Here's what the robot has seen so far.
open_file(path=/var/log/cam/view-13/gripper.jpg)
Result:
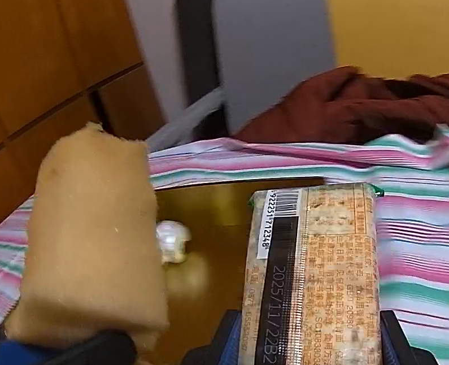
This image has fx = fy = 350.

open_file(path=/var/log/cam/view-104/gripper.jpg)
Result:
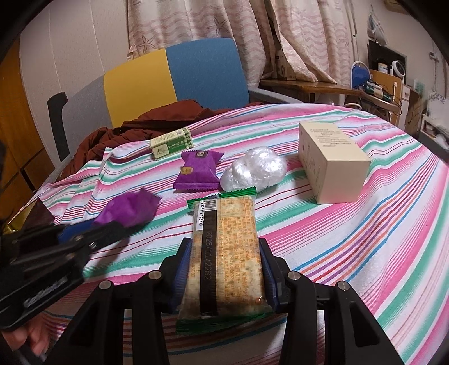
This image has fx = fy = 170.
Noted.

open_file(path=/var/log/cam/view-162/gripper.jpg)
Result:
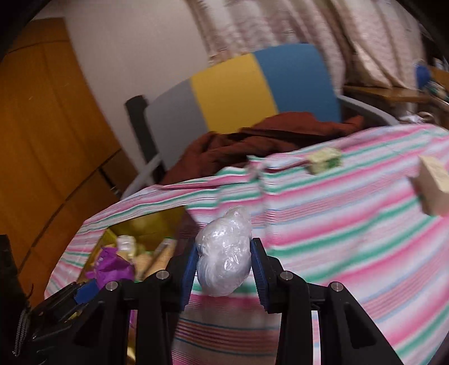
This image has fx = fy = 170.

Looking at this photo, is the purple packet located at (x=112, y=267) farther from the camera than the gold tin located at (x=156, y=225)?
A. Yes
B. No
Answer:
B
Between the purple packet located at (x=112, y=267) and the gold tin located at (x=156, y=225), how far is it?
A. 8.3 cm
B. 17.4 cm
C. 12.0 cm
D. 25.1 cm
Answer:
D
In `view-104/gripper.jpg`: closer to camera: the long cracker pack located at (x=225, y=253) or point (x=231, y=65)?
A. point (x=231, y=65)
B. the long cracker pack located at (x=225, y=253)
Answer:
B
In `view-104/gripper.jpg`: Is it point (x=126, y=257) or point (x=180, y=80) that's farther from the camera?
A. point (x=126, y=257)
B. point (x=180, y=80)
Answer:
B
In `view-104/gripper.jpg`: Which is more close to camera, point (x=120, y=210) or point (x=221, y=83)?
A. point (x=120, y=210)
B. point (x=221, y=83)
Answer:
A
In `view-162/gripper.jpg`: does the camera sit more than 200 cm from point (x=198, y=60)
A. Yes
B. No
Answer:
B
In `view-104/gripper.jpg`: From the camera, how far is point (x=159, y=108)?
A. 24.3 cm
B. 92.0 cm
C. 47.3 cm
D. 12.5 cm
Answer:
C
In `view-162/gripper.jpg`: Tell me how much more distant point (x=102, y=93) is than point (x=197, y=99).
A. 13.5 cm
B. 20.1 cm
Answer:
B
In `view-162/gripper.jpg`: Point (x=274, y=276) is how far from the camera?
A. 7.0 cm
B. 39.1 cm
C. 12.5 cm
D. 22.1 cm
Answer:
A
